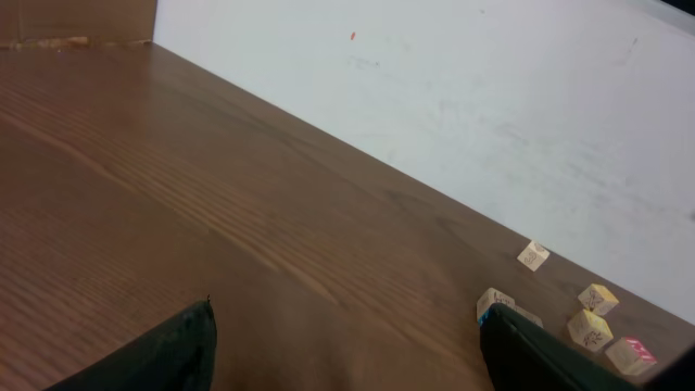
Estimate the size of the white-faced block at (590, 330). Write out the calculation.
Actual size: about 4.0 cm
Opposite edges: (578, 343), (602, 319)
Apparent size = sqrt((602 - 578)^2 + (343 - 319)^2) = 34 px
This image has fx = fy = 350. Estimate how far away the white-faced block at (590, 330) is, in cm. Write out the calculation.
Depth = focal length * actual size / apparent size = 350 * 4.0 / 34 = 41.2 cm
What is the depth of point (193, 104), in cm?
53.0
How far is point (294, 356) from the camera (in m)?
0.268
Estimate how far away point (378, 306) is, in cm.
34.5
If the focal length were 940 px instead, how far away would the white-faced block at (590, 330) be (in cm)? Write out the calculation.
Depth = focal length * actual size / apparent size = 940 * 4.0 / 34 = 110.6 cm
